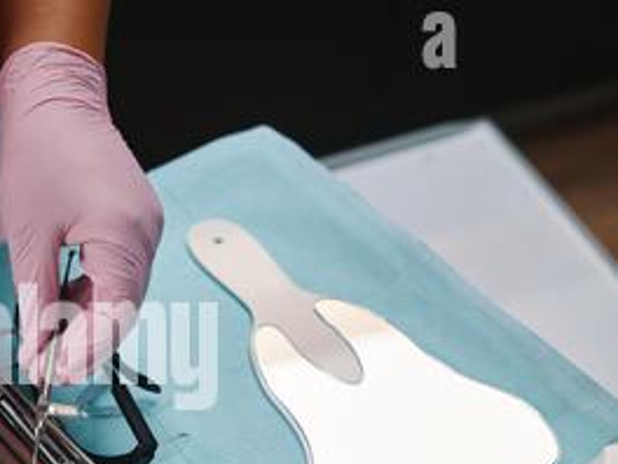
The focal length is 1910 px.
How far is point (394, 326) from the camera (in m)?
1.093
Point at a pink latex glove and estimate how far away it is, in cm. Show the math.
Pixel: (71, 207)
Endpoints: (50, 43), (92, 371)
Apparent size = sqrt((92 - 50)^2 + (371 - 43)^2) = 331 px
Real size ≈ 18.0 cm
Depth = focal length * real size / apparent size = 1910 * 18.0 / 331 = 103.9 cm
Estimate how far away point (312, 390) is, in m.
1.061
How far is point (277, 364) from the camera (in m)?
1.073
